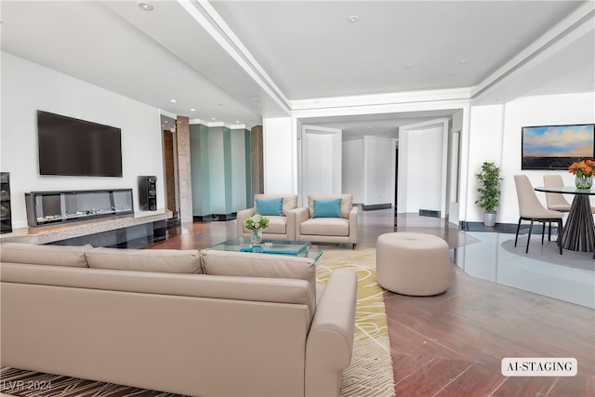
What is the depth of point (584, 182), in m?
4.332
